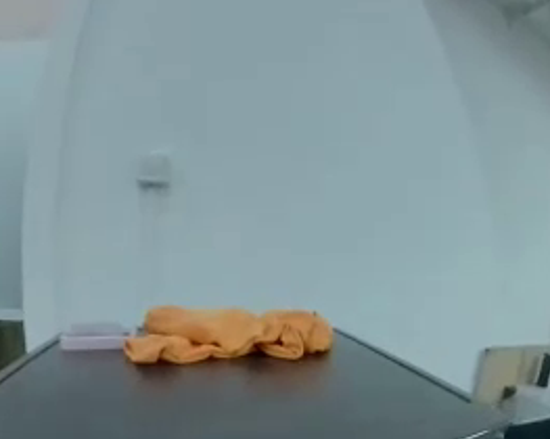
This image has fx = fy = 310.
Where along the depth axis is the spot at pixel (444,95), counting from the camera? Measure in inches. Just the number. 48.8
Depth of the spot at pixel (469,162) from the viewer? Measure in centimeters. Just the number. 124.2
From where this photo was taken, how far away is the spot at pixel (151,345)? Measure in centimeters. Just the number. 39.9
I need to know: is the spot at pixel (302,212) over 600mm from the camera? Yep.
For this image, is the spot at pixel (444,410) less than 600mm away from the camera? Yep.
